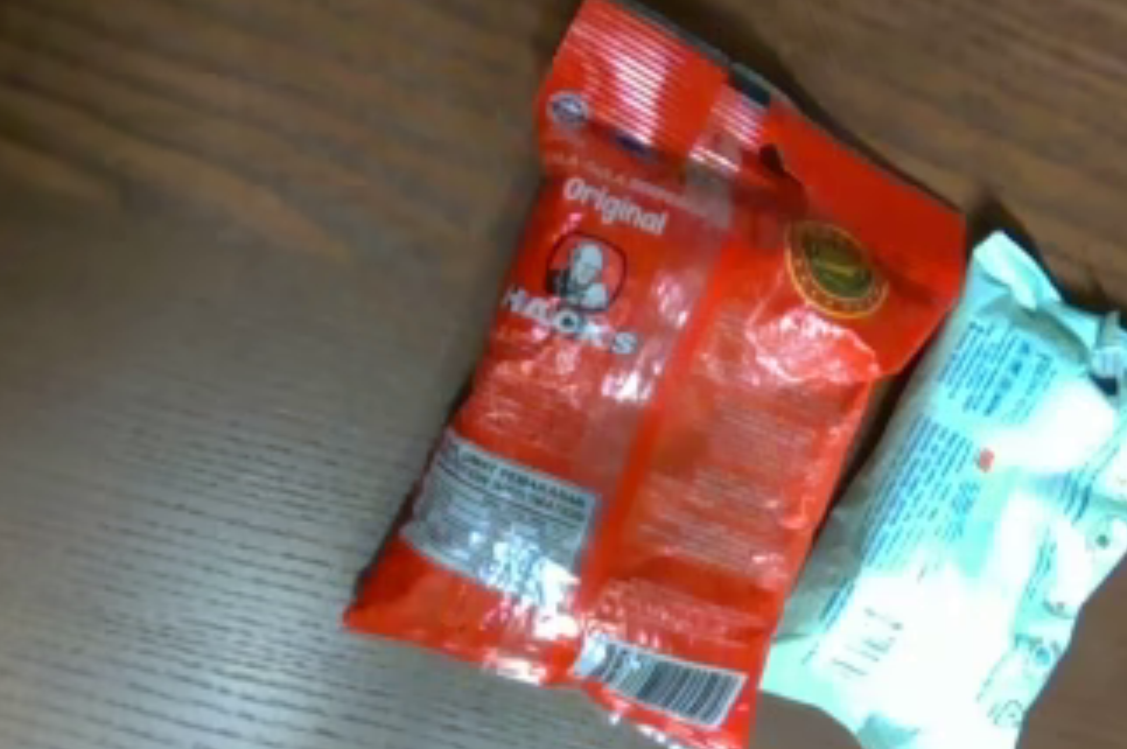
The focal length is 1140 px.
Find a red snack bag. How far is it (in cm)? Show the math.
Pixel: (736, 271)
Endpoints: (559, 682), (785, 98)
Apparent span = sqrt((785 - 559)^2 + (682 - 98)^2) = 626 px
True span: about 15.1 cm
Distance = focal length * true span / apparent span = 1140 * 15.1 / 626 = 27.5 cm
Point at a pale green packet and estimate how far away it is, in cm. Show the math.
Pixel: (1048, 446)
Endpoints: (851, 731), (1117, 319)
Apparent span = sqrt((1117 - 851)^2 + (731 - 319)^2) = 490 px
True span: about 12.8 cm
Distance = focal length * true span / apparent span = 1140 * 12.8 / 490 = 29.8 cm
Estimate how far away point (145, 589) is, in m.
0.301
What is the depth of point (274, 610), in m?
0.305
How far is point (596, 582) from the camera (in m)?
0.274
